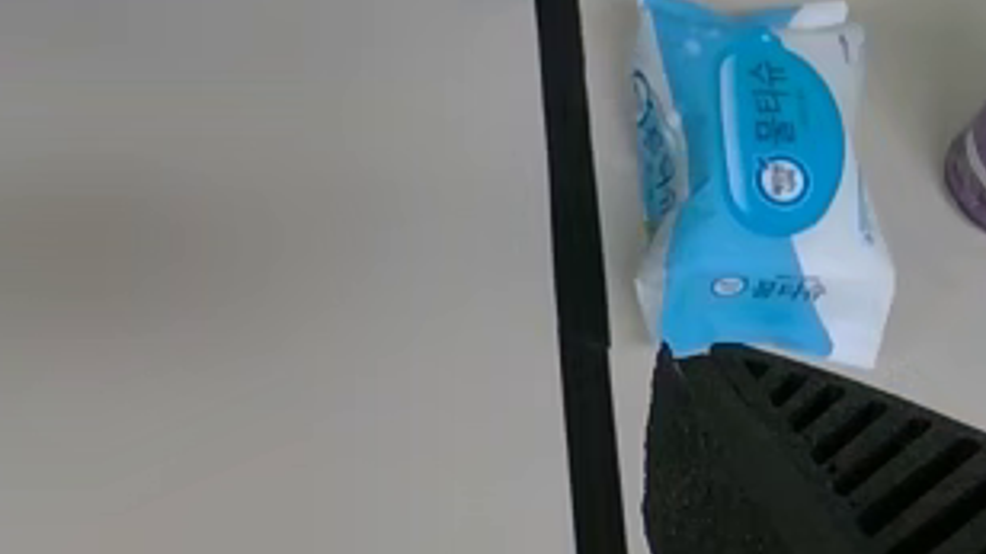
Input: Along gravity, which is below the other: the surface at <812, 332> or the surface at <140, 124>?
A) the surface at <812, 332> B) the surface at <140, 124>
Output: B) the surface at <140, 124>
